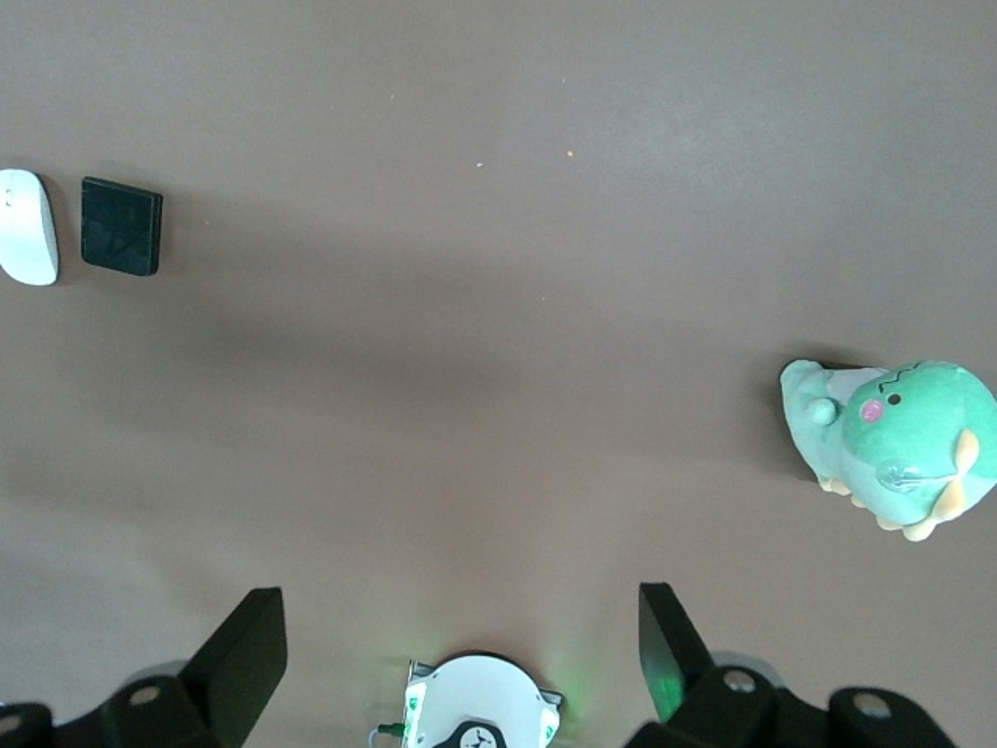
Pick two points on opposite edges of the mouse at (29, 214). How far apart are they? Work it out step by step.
True span ~ 11.4 cm
Edges: (29, 172), (29, 284)
Span in pixels = 284 - 172 = 112 px
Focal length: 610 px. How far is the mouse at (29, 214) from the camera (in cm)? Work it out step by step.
Depth = focal length * true span / span in pixels = 610 * 11.4 / 112 = 62.1 cm
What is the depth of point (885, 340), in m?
0.569
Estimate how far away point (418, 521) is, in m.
0.674
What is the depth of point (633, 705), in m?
0.725
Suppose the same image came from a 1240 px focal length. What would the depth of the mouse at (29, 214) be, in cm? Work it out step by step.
Depth = focal length * true span / span in pixels = 1240 * 11.4 / 112 = 126.2 cm
